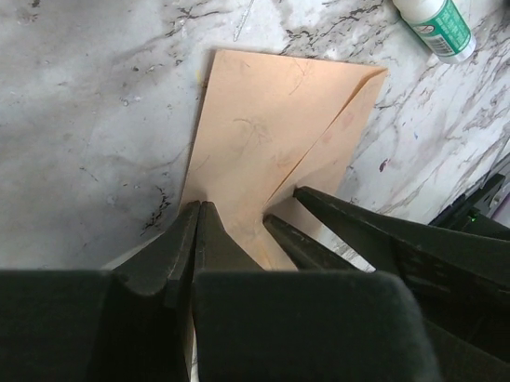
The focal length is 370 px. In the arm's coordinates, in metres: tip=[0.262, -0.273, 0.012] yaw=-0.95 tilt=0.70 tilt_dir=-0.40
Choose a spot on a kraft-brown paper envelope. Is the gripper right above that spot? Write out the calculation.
Kraft-brown paper envelope: pixel (283, 121)
Going straight down, the gripper lands at: (193, 204)
Error right in the picture ≈ 0.047 m
Error up in the picture ≈ 0.026 m
Picture right, in the arm's axes = (cos(yaw), sin(yaw)) = (cos(-0.95), sin(-0.95)) = (0.582, -0.813)
Picture up, in the arm's axes = (-sin(yaw), cos(yaw)) = (0.813, 0.582)
Move = error right · picture right + error up · picture up = 0.047 · (0.582, -0.813) + 0.026 · (0.813, 0.582) = (0.048, -0.023) m
Target = tip + move = (0.262, -0.273) + (0.048, -0.023) = (0.310, -0.296) m
Length of the move = √(0.048² + (-0.023)²) = 0.053 m
Lined up (within 0.02 m)? 0.053 ≥ 0.02, so no
